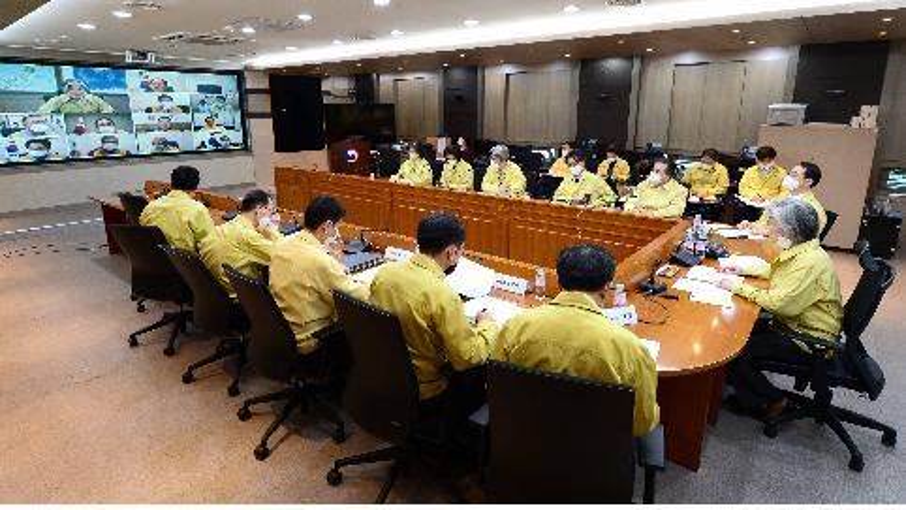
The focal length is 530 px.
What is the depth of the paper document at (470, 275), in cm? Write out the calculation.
Edge pixels: (449, 273), (490, 293)
True size across the line of sight ≈ 24.1 cm
Size in pixels = √((490 − 449)² + (293 − 273)²) = 46 px
Distance from the camera = focal length × true size / size in pixels = 530 × 24.1 / 46 = 277.7 cm
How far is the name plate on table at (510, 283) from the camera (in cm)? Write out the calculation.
Edge pixels: (493, 279), (527, 288)
True size across the line of sight ≈ 19.3 cm
Size in pixels = √((527 − 493)² + (288 − 279)²) = 35 px
Distance from the camera = focal length × true size / size in pixels = 530 × 19.3 / 35 = 292.3 cm
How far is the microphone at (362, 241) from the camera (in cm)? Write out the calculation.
Edge pixels: (343, 247), (387, 246)
True size across the line of sight ≈ 30.9 cm
Size in pixels = √((387 − 343)² + (247 − 246)²) = 44 px
Distance from the camera = focal length × true size / size in pixels = 530 × 30.9 / 44 = 372.2 cm
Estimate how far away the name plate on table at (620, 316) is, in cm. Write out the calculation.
Edge pixels: (603, 313), (636, 309)
True size across the line of sight ≈ 15.0 cm
Size in pixels = √((636 − 603)² + (313 − 309)²) = 33 px
Distance from the camera = focal length × true size / size in pixels = 530 × 15.0 / 33 = 240.9 cm
